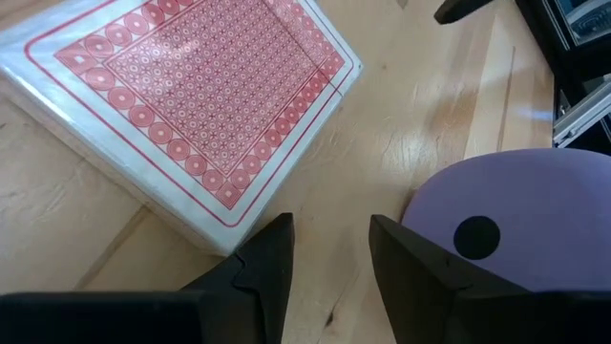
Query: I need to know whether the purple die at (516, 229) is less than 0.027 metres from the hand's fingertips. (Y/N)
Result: N
